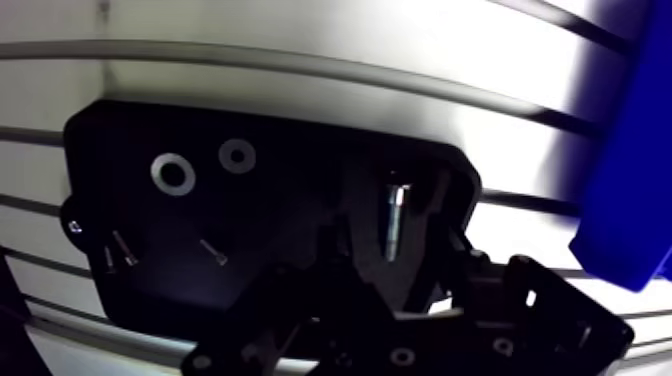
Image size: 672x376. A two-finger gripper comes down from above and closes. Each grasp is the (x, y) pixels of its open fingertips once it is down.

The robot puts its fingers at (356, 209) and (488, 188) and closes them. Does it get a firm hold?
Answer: Yes

